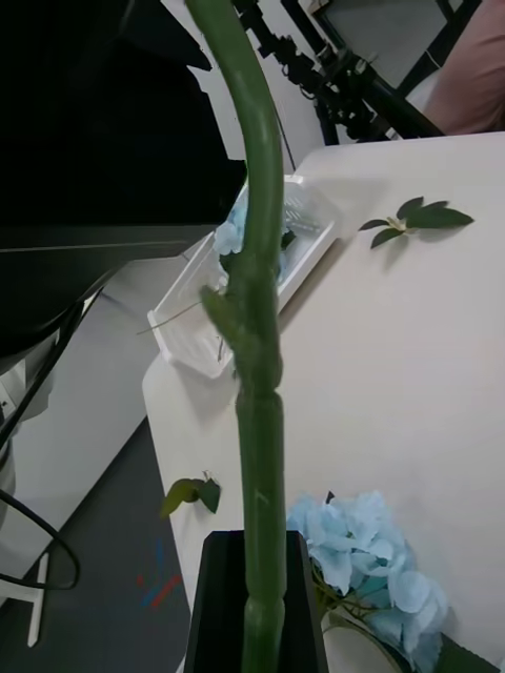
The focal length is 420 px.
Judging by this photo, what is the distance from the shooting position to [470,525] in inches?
12.93

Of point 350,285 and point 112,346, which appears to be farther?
point 112,346

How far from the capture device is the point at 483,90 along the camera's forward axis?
111.7 cm

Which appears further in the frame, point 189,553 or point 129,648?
point 129,648

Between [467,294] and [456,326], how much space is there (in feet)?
0.130

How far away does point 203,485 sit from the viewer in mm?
605

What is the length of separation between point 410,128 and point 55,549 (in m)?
3.169

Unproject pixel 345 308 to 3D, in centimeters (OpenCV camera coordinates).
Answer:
(14.0, -4.2, 59.1)

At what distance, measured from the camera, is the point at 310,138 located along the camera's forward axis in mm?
2375

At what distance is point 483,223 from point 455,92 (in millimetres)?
940

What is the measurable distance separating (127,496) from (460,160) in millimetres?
2426

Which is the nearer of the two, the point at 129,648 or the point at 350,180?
the point at 350,180

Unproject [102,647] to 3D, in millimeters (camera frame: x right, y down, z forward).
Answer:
(-669, 1434, 1892)

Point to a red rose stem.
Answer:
(259,348)

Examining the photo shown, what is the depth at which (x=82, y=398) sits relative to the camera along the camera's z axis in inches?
97.95

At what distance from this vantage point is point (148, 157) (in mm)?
94

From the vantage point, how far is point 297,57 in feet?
2.901

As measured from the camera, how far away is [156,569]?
189.2cm
